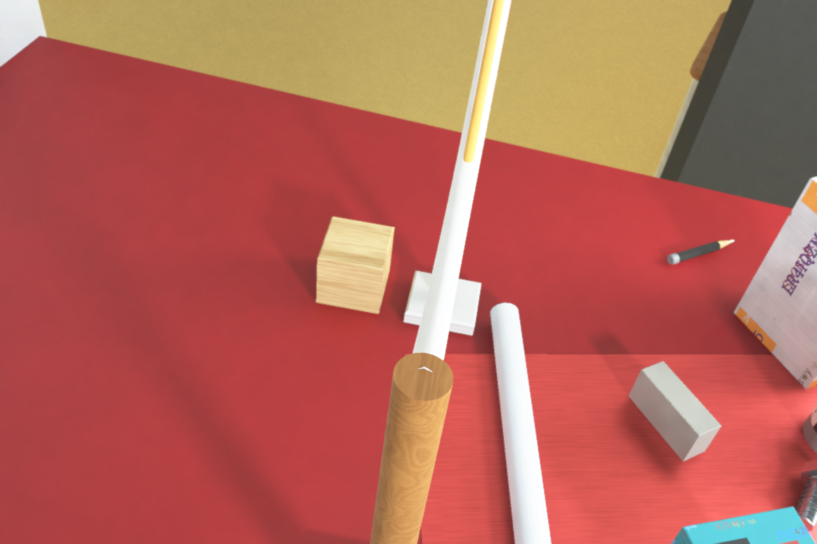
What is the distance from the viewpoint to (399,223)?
800 millimetres

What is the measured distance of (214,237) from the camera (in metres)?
0.760

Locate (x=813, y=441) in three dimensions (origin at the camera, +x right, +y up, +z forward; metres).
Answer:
(0.330, -0.138, 0.649)

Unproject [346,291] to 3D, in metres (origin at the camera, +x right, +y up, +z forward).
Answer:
(-0.054, -0.017, 0.695)

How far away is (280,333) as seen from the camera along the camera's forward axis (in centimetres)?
68.4

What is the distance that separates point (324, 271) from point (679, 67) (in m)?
2.629

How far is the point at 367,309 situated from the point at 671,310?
11.31 inches

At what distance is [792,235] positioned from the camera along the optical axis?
2.200 feet

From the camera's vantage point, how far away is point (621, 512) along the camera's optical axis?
1.943ft

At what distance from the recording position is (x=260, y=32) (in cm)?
283.9

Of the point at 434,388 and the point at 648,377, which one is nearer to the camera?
the point at 434,388

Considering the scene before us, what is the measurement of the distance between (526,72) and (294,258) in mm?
2247

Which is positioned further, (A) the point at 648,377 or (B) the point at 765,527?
(A) the point at 648,377

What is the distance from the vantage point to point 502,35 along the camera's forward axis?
47.0cm

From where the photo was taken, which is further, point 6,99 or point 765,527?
point 6,99

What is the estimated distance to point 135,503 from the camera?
561mm

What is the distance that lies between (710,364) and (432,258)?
269 millimetres
